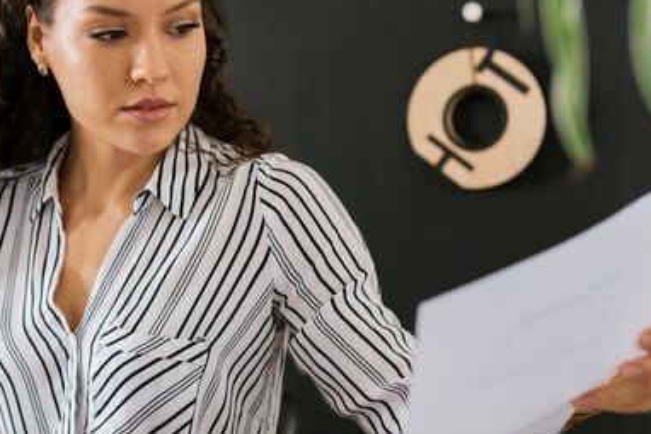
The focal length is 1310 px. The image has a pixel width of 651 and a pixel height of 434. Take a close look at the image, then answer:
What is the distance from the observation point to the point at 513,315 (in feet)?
2.69

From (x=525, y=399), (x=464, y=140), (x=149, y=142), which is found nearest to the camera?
(x=525, y=399)

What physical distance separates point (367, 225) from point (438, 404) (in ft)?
5.70

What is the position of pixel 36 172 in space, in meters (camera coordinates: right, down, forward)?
(-0.42, -0.06, 1.85)

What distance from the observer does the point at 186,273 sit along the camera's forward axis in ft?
5.59

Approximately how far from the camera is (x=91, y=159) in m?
1.83

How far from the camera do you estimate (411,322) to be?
2.46 meters

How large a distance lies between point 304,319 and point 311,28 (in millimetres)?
978

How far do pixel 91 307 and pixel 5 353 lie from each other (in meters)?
0.13

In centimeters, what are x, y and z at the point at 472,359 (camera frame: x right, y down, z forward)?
(9, 9, 81)

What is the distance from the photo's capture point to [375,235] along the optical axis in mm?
2518

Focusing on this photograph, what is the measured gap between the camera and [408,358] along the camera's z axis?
1.64 m

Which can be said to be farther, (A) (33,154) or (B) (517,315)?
(A) (33,154)

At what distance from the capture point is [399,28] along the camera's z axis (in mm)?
2504

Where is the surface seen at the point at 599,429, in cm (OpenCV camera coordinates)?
(49, 38, 243)

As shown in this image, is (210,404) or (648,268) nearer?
(648,268)

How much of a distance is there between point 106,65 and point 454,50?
3.23ft

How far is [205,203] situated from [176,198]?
0.04 m

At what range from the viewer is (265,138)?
6.39ft

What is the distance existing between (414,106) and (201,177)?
0.78 meters

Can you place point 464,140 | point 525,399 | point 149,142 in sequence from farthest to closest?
point 464,140 > point 149,142 > point 525,399

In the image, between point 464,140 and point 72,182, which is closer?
point 72,182

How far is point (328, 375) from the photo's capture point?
167 centimetres
